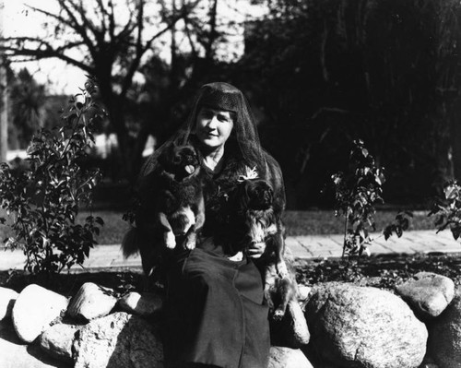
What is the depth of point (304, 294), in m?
3.852
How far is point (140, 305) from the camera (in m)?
3.521
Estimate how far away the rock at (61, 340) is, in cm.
345.7
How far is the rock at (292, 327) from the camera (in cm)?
347.9
